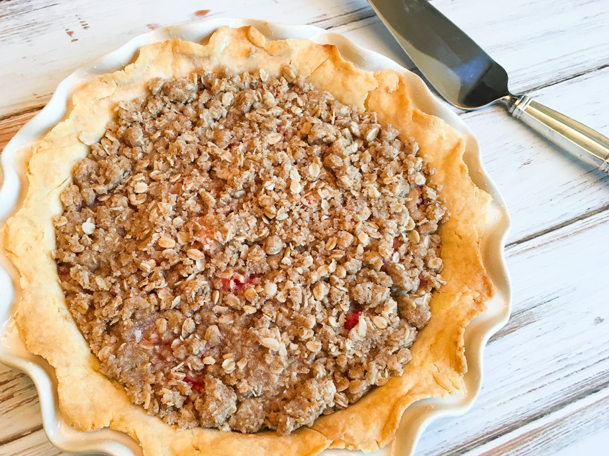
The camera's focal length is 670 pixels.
The spot at column 267, row 352 appears at a camera distance of 33.9 centimetres.
The golden brown crust at column 215, row 443 appears at a camera distance of 32.5 centimetres.
The pie at column 249, row 254 appears at a camera distance of 35.2 centimetres.
